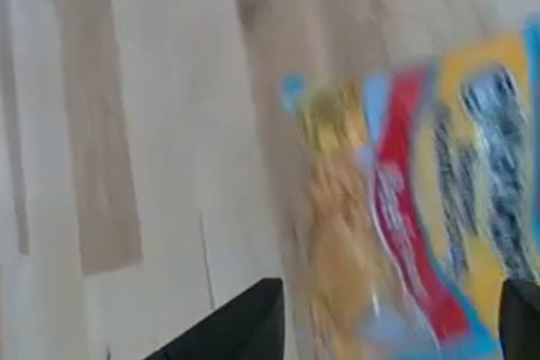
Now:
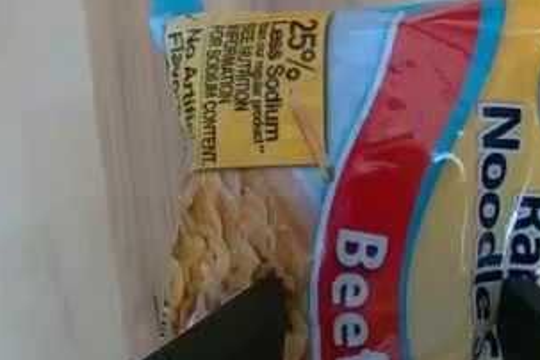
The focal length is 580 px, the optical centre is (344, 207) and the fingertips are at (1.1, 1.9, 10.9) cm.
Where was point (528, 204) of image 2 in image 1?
[462, 150]
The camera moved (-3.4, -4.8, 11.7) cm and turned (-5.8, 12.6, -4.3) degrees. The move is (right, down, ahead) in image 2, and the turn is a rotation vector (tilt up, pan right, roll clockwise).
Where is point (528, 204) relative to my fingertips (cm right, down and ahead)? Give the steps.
Match in image 1: (462, 150)
Lens distortion: small
With the camera's turn undone = (462, 150) rotated by (5.8, -12.6, 4.3) degrees = (340, 96)
Disparity in x = 340 − 528 = -188 px
Pixels from centre = 340 − 344 = -4 px
Depth = (focal length × move right − pixels from centre × move ahead) ÷ disparity = (580 × (-3.4) − (-4) × 11.7) ÷ (-188) = (-1972 − (-46.8)) ÷ (-188) = -1925.2 ÷ (-188) = 10.2 cm
Right of the camera = (x − centre x) × depth ÷ focal length = (528 − 344) × 10.2 ÷ 580 = 3.2 cm
Down from the camera = (y − centre y) × depth ÷ focal length = (204 − 207) × 10.2 ÷ 580 = -0.1 cm
Offset = (right, down, depth) − fingertips = (3.2, -0.1, 10.2) − (1.1, 1.9, 10.9) = (2.1, -2.0, -0.7) cm
Between the fingers? no
